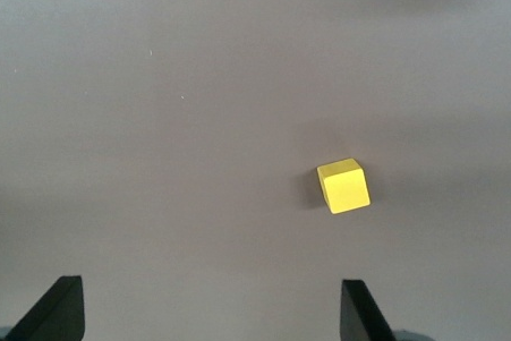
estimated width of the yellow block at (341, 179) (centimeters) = 5.1
